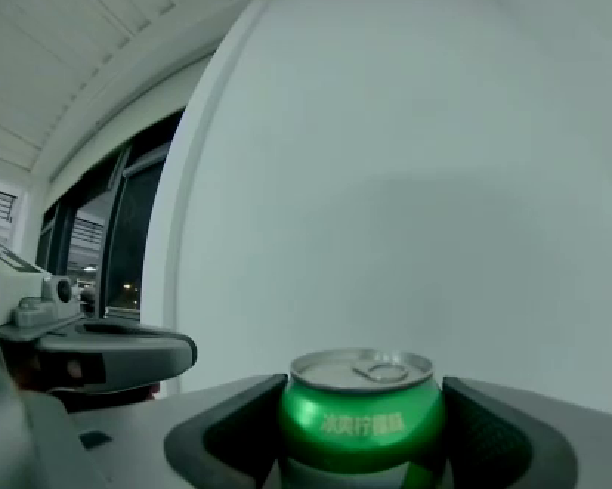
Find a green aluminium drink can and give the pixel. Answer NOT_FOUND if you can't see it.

361,417

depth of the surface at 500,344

The depth is 21 centimetres.

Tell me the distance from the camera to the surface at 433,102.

About 34 centimetres.

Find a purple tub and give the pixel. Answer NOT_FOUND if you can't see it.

NOT_FOUND

